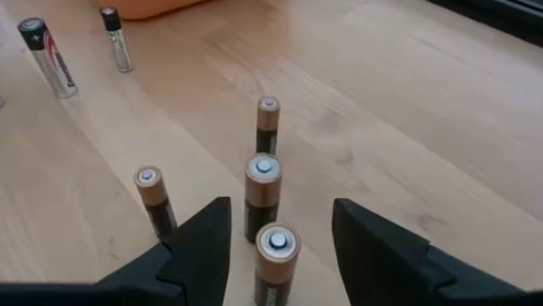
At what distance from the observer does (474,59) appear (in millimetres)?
269

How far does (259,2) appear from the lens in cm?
31.5

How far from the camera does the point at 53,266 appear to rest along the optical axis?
15.2cm

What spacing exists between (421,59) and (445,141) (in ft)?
0.27

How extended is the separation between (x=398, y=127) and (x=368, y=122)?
1.8 cm

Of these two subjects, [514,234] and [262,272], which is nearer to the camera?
[262,272]

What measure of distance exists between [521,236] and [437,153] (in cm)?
5.6

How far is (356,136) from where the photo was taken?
8.36 inches

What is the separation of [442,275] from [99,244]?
0.476ft

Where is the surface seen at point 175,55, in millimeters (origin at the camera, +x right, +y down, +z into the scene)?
(-70, -71, 259)

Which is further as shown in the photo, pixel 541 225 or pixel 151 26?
pixel 151 26

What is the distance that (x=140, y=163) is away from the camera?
7.54 inches

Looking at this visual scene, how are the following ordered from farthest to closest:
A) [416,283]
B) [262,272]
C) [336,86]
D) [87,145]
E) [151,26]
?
[151,26], [336,86], [87,145], [262,272], [416,283]

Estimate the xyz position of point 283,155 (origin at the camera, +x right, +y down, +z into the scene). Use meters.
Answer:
(0.006, 0.001, 0.200)

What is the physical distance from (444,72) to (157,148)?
19.9 centimetres

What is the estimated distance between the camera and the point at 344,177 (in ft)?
0.63

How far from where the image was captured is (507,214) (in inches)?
7.14

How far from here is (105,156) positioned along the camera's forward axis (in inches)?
7.61

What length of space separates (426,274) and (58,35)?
0.998ft

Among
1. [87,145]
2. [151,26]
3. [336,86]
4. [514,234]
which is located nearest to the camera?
[514,234]

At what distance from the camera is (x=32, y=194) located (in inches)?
6.90

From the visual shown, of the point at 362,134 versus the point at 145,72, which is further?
the point at 145,72

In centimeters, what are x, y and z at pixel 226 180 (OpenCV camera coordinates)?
(-2.3, 1.4, 18.7)
